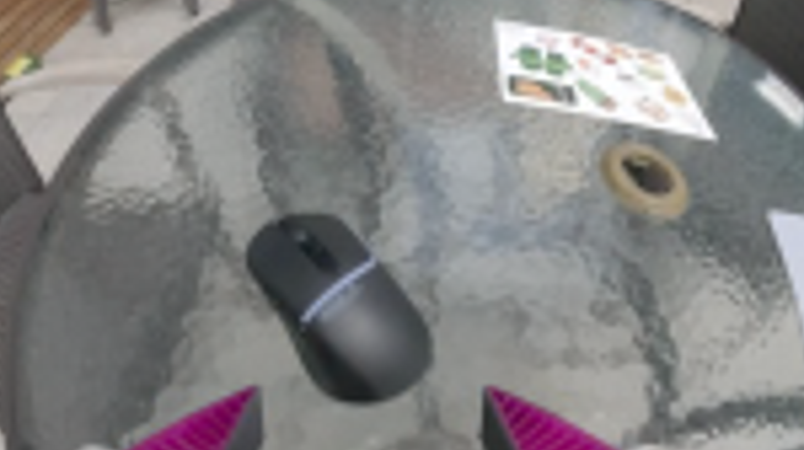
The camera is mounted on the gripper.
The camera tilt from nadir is 39°.
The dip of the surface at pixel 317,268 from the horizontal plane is 13°.
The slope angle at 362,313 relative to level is 29°.
